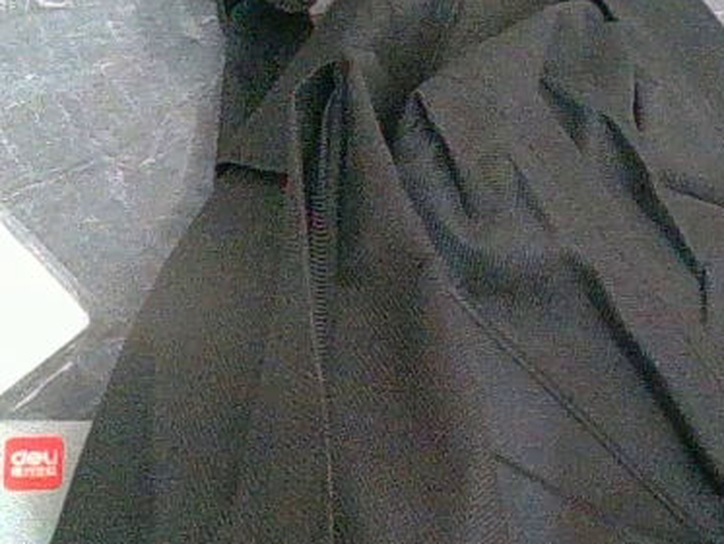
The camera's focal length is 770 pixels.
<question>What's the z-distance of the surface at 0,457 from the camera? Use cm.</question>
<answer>~23.5 cm</answer>
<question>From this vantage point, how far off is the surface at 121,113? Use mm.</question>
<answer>~319 mm</answer>
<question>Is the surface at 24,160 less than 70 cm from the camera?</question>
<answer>yes</answer>
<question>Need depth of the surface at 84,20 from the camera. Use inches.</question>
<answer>~12.7 in</answer>
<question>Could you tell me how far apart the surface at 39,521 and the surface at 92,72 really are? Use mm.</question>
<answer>~174 mm</answer>
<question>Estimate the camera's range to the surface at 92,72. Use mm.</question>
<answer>~318 mm</answer>
